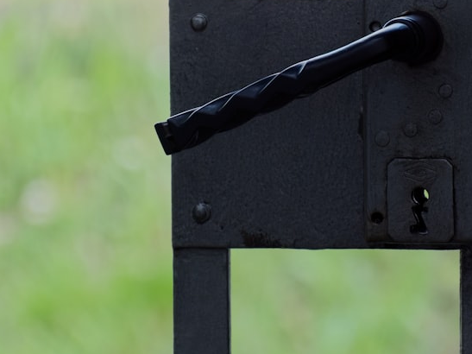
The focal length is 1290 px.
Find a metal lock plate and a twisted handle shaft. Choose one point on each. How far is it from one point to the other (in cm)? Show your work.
Metal lock plate: at (446, 117), depth ≈ 63.6 cm
Twisted handle shaft: at (303, 79), depth ≈ 60.1 cm
Offset in the image plane ≈ 7.2 cm
Depth offset = 63.6 - 60.1 = 3.5 cm
Total distance = √(offset in the image plane² + depth offset²) = √(7.2² + 3.5²) = 8.0 cm
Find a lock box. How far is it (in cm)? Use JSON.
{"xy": [355, 123], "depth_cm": 65.9}
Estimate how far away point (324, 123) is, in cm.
66.2
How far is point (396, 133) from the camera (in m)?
0.637
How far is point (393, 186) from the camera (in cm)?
63.8
